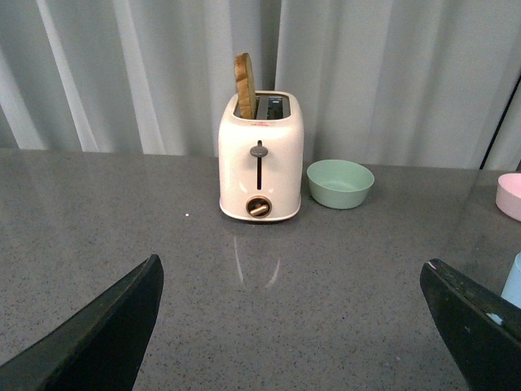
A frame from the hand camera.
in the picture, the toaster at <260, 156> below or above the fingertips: above
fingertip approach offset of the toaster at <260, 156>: 13.2 in
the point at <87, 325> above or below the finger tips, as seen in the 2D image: below
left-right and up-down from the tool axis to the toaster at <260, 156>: left: 0.3 in, then down: 4.0 in
